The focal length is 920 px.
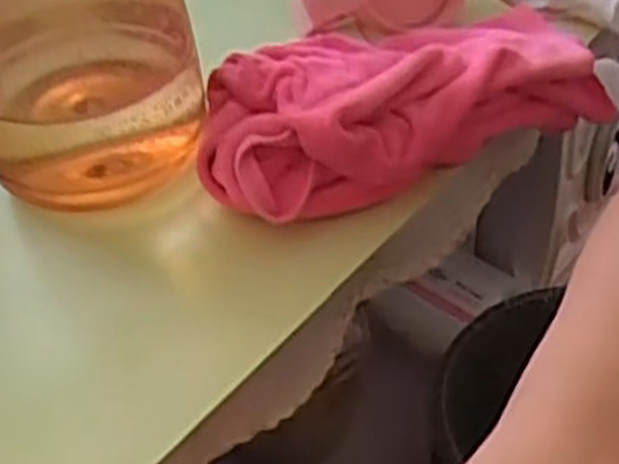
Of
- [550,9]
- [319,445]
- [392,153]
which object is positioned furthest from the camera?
[319,445]

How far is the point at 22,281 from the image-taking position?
1.633 ft

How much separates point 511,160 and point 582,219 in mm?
376

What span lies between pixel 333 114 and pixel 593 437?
26.2 centimetres

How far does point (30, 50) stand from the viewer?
1.867ft

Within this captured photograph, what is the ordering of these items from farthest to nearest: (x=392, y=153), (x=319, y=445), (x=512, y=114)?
(x=319, y=445)
(x=512, y=114)
(x=392, y=153)

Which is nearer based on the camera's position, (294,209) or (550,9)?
(294,209)

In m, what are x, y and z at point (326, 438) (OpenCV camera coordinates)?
(0.015, 0.173, 0.771)

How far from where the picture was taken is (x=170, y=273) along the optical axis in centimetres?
50.6

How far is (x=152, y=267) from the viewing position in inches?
19.89

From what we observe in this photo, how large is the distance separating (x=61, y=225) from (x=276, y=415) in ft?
0.521

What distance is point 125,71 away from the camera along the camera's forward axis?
1.812 ft

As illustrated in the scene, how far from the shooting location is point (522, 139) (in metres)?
0.583

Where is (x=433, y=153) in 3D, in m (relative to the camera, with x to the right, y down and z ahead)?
(0.070, -0.045, 0.521)

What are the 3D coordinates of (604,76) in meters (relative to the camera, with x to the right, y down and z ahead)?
(0.181, -0.096, 0.551)

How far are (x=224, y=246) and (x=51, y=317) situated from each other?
3.73 inches

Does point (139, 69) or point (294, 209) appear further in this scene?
point (139, 69)

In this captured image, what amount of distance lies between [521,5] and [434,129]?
7.74 inches

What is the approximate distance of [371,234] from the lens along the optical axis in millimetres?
506

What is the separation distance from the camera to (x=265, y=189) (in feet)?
1.602

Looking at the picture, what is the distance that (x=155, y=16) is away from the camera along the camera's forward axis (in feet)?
1.711

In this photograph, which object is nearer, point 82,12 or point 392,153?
point 392,153

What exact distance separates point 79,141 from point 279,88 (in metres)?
0.109
